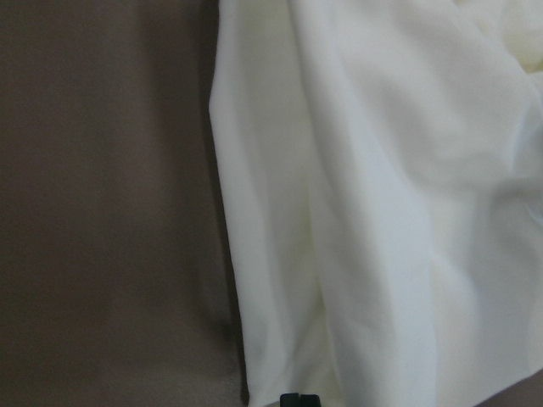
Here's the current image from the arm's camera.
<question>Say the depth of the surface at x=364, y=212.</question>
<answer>18.1 cm.</answer>
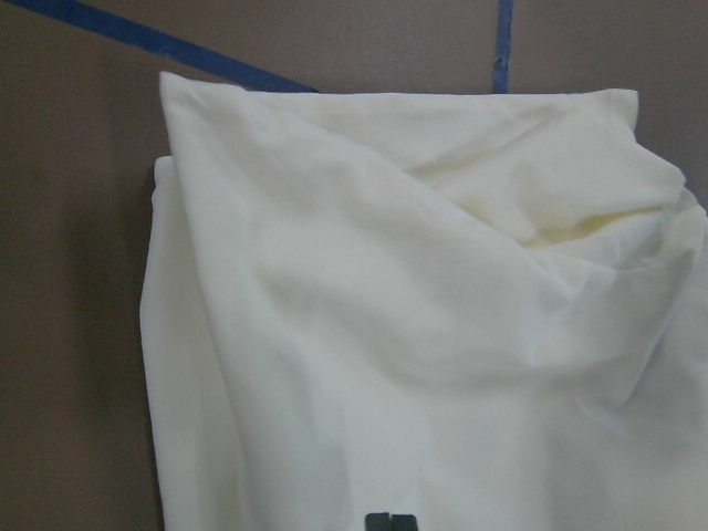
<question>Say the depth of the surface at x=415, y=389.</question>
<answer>22.5 cm.</answer>
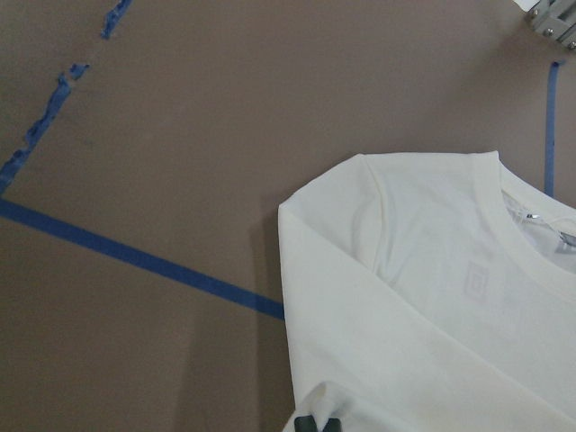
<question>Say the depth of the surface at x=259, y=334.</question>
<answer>26.5 cm.</answer>
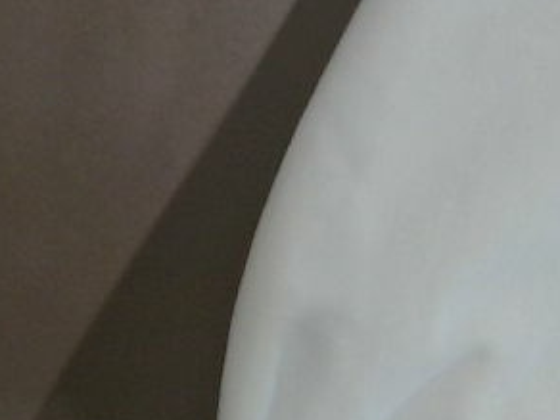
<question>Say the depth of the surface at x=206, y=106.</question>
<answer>16.4 cm.</answer>
